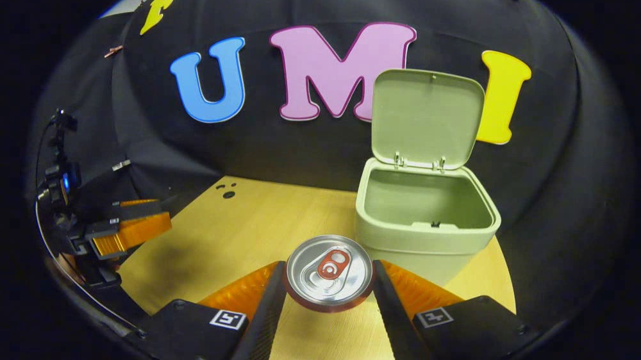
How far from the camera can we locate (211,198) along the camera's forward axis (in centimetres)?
75.5

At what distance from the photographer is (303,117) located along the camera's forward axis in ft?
1.777

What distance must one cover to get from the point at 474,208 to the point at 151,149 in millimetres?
1164

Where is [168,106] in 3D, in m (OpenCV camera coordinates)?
(-0.623, -0.338, 0.622)

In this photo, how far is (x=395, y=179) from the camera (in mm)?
388

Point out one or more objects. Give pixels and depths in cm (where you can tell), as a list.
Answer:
- red pop can [329, 273]: 11.8 cm
- wooden desk [250, 230]: 59.1 cm
- pale green bin [424, 223]

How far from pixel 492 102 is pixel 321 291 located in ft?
1.884

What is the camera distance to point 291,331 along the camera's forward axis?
0.953 feet

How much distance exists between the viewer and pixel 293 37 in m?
0.391

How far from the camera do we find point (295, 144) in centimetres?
62.6

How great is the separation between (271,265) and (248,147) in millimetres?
627

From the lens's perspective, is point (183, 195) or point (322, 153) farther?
point (183, 195)

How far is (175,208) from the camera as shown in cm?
86.6

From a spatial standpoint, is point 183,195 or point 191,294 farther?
point 183,195

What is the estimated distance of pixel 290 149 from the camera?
0.648 m

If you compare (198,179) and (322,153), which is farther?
(198,179)

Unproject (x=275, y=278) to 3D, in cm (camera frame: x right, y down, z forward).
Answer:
(-3.0, 7.3, 11.8)

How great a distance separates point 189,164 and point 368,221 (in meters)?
0.909
